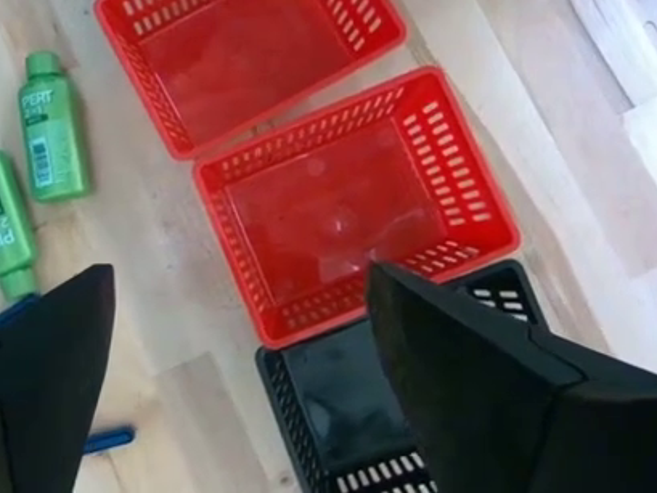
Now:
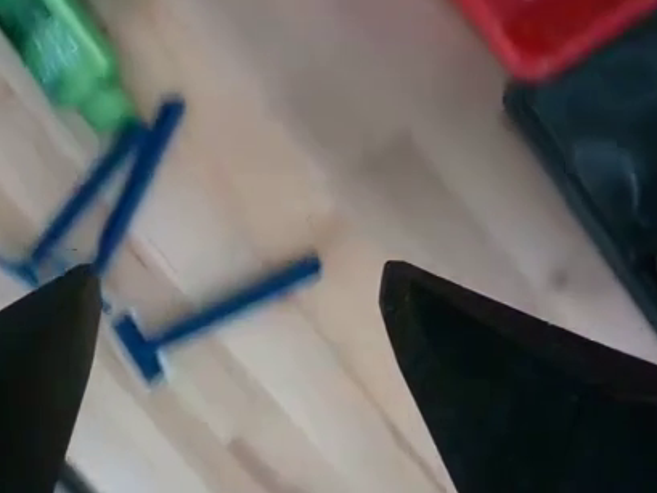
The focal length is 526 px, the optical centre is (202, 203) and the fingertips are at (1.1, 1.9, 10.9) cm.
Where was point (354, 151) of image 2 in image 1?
[175, 358]
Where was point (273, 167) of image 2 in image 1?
[122, 355]
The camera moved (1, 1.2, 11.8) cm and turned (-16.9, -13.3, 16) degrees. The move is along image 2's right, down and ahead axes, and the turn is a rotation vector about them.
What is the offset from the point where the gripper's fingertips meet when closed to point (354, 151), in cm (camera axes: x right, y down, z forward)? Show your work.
Match in image 1: (175, 358)
Lens distortion: small
Corrected for the turn = (175, 358) rotated by (16.9, 13.3, -16) degrees = (318, 186)
Shift in x = 318 − 354 = -36 px
Pixels from centre = 318 − 202 = 116 px
Depth = (focal length × move right − pixels from centre × move ahead) ÷ shift = (526 × 1 − 116 × 11.8) ÷ (-36) = (526 − 1368.8) ÷ (-36) = -842.8 ÷ (-36) = 23.4 cm
Right of the camera = (x − centre x) × depth ÷ focal length = (354 − 202) × 23.4 ÷ 526 = 6.8 cm
Down from the camera = (y − centre y) × depth ÷ focal length = (151 − 203) × 23.4 ÷ 526 = -2.3 cm
From the fingertips = (right, down, depth) − fingertips = (6.8, -2.3, 23.4) − (1.1, 1.9, 10.9) = (5.7, -4.2, 12.5) cm
Between the fingers? no
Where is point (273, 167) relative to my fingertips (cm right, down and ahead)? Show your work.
Match in image 1: (122, 355)
Lens distortion: small
Corrected for the turn = (122, 355) rotated by (16.9, 13.3, -16) degrees = (267, 196)
Shift in y = 196 − 167 = 29 px
Pixels from centre = 196 − 203 = -7 px
Depth = (focal length × move down − pixels from centre × move ahead) ÷ shift = (526 × 1.2 − (-7) × 11.8) ÷ 29 = (631.2 − (-82.6)) ÷ 29 = 713.8 ÷ 29 = 24.6 cm
Right of the camera = (x − centre x) × depth ÷ focal length = (273 − 202) × 24.6 ÷ 526 = 3.3 cm
Down from the camera = (y − centre y) × depth ÷ focal length = (167 − 203) × 24.6 ÷ 526 = -1.7 cm
From the fingertips = (right, down, depth) − fingertips = (3.3, -1.7, 24.6) − (1.1, 1.9, 10.9) = (2.2, -3.6, 13.7) cm
Between the fingers? no
